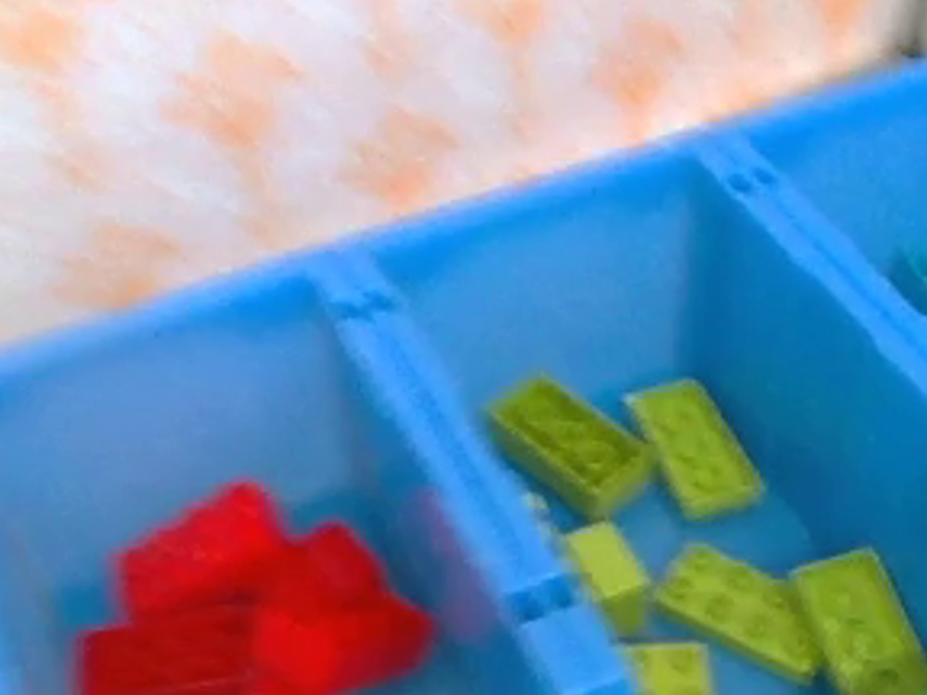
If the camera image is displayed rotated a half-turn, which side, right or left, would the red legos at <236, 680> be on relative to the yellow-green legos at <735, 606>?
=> right
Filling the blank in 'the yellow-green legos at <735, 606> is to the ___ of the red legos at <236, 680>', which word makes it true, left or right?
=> right
